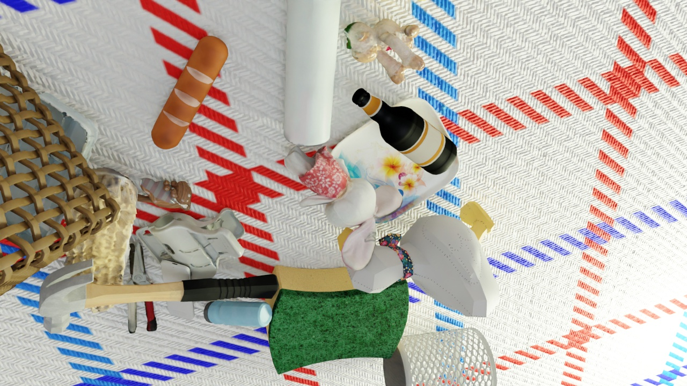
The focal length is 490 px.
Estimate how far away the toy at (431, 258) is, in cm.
79.5
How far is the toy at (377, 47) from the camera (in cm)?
64.3
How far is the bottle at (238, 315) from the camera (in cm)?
82.2
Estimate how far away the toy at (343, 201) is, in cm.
71.8
